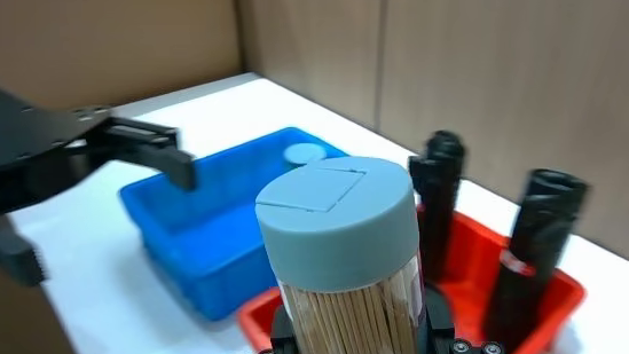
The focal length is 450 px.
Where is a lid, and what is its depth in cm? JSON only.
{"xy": [336, 217], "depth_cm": 11.6}
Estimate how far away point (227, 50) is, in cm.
93.0
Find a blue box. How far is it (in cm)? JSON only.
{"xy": [201, 234], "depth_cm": 52.2}
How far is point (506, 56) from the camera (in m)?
0.531
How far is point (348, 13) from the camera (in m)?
0.694
